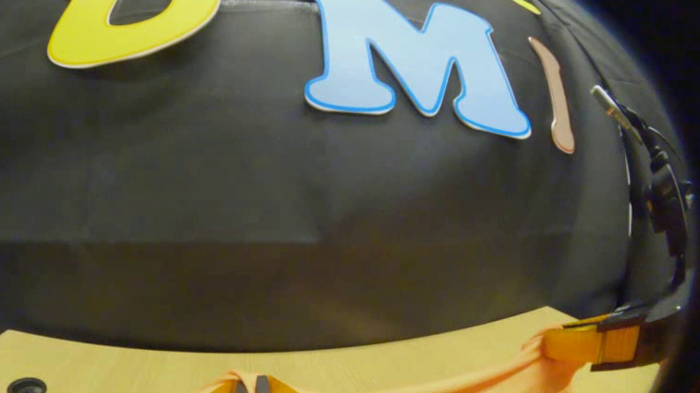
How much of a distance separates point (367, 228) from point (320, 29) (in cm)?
33.9

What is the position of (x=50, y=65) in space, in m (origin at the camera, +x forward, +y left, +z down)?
(0.244, 0.410, -0.276)

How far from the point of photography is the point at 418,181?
1.388 feet

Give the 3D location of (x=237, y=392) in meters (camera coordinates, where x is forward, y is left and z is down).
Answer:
(0.096, 0.043, 0.096)

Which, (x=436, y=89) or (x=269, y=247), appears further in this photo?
(x=436, y=89)

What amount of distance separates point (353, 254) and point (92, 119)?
1.318ft

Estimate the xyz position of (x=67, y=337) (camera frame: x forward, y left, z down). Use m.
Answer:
(0.230, 0.384, 0.215)

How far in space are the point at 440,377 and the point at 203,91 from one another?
0.51 m

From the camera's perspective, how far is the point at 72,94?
261 millimetres

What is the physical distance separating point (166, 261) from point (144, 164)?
14.0cm

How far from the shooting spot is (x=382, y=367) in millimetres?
321

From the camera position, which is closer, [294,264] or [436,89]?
[294,264]

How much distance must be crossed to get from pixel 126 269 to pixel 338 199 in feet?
0.93

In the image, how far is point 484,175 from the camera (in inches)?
18.83

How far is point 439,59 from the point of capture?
1.513 ft

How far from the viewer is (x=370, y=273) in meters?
0.39

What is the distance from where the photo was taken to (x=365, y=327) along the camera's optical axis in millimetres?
385

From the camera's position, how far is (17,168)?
0.22 meters

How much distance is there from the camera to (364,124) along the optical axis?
1.297ft

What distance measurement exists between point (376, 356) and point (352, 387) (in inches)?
3.14
